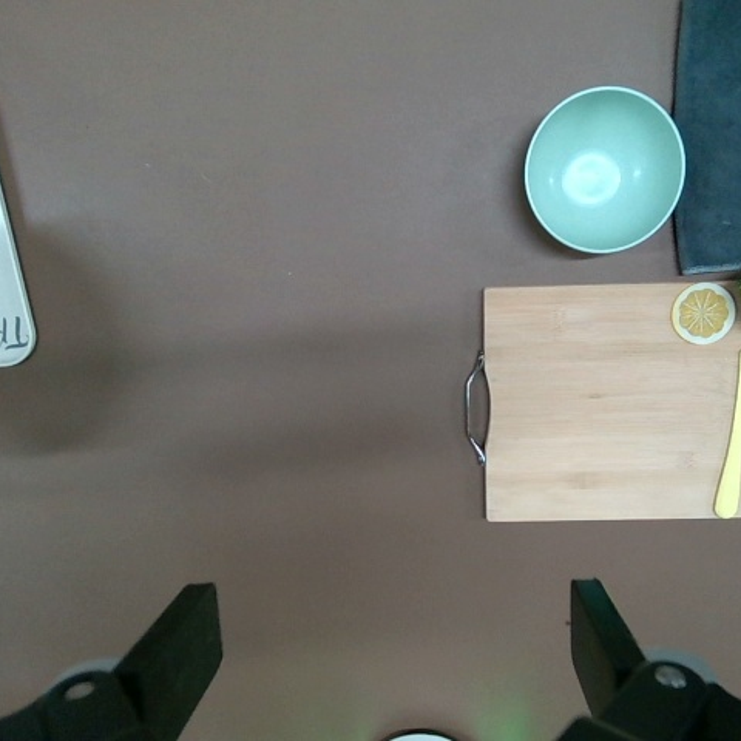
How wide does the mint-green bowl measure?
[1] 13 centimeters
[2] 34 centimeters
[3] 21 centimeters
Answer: 1
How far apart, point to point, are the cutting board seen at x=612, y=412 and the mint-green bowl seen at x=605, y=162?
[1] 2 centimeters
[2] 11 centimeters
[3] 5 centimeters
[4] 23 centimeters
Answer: 4
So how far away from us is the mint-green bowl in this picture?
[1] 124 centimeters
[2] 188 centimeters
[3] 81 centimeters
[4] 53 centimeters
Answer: 4
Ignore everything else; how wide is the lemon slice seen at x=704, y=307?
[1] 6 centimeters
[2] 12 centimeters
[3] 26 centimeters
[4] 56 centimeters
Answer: 1
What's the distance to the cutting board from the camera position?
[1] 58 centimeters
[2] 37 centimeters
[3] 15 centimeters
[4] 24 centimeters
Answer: 1
